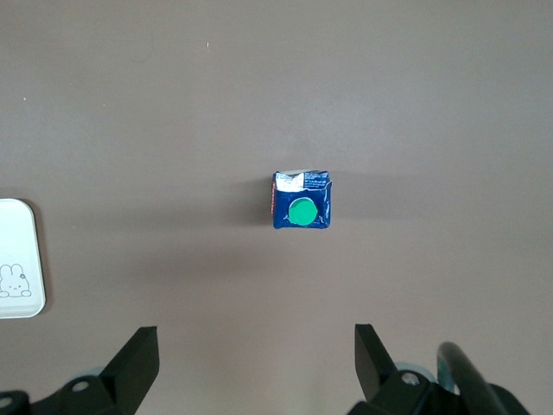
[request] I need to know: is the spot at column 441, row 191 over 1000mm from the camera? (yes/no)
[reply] No
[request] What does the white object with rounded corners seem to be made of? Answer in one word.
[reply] Plastic
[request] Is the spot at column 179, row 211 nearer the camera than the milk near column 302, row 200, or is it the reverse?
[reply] The milk near column 302, row 200
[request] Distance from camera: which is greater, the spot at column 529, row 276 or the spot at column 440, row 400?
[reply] The spot at column 529, row 276
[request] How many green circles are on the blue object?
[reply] Just one
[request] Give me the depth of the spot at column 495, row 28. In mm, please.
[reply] 555mm
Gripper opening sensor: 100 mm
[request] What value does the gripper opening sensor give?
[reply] The gripper opening sensor reads 100 mm.
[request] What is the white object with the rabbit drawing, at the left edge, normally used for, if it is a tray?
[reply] A tray is normally used for holding or carrying small things.
